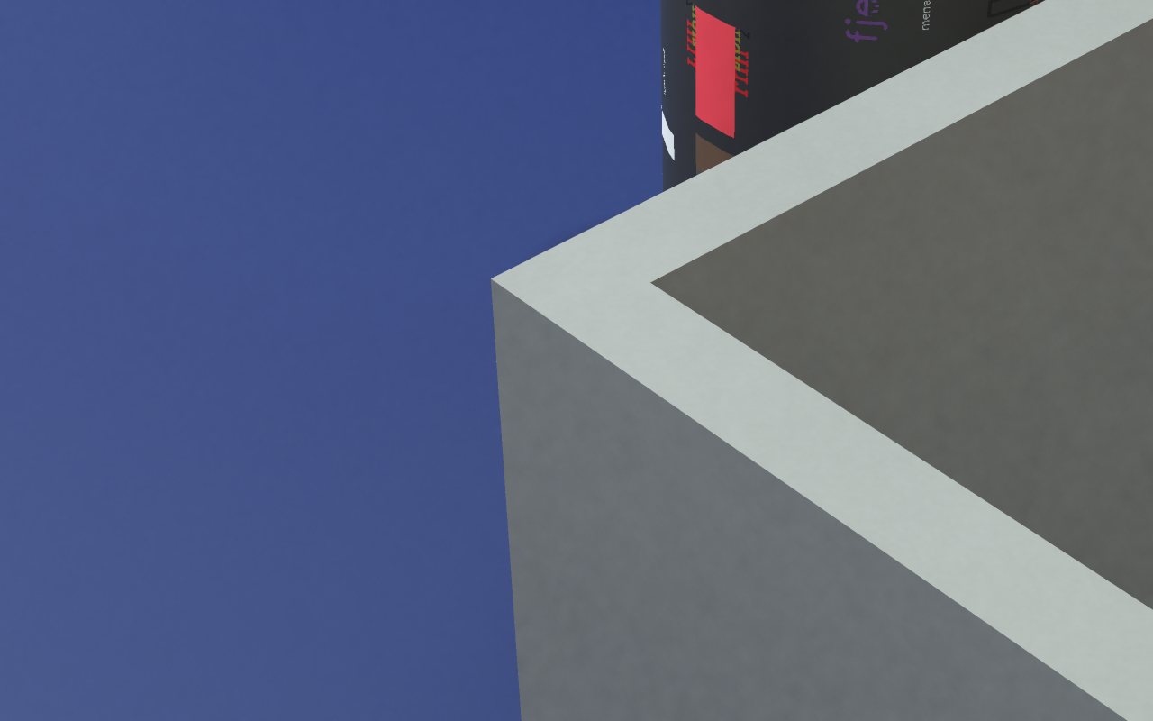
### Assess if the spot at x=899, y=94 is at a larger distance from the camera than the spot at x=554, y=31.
No.

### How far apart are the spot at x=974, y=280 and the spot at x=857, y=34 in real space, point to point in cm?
Approximately 5.3 centimetres.

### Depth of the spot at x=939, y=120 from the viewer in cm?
Approximately 24.5 centimetres.

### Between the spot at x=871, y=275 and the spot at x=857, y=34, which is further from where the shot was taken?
The spot at x=857, y=34.

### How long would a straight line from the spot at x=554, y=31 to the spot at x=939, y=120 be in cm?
Approximately 26.7 centimetres.

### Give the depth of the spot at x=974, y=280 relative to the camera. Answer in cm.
Approximately 26.1 centimetres.

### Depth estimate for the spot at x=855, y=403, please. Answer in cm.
Approximately 25.7 centimetres.

